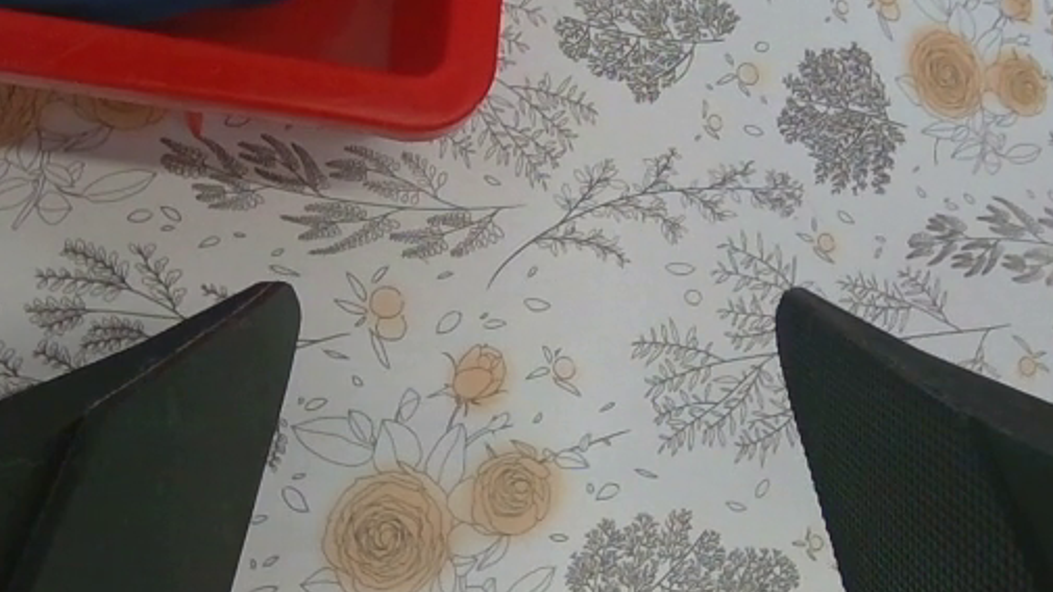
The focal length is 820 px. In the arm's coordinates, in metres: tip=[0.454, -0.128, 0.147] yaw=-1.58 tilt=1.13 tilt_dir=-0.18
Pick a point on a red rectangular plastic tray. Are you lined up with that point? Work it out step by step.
Red rectangular plastic tray: pixel (384, 48)
Going straight down, the gripper lands at: (410, 343)
Gap right in the picture ≈ -0.014 m
Gap up in the picture ≈ 0.097 m
Picture right, in the arm's axes = (cos(yaw), sin(yaw)) = (cos(-1.58), sin(-1.58)) = (-0.009, -1.000)
Picture up, in the arm's axes = (-sin(yaw), cos(yaw)) = (1.000, -0.009)
Move = gap right * picture right + gap up * picture up = -0.014 * (-0.009, -1.000) + 0.097 * (1.000, -0.009) = (0.097, 0.013) m
Target = tip + move = (0.454, -0.128) + (0.097, 0.013) = (0.551, -0.115) m
Length of the move = sqrt(0.097^2 + 0.013^2) = 0.098 m
Lined up (within 0.02 m)? 0.098 >= 0.02, so no
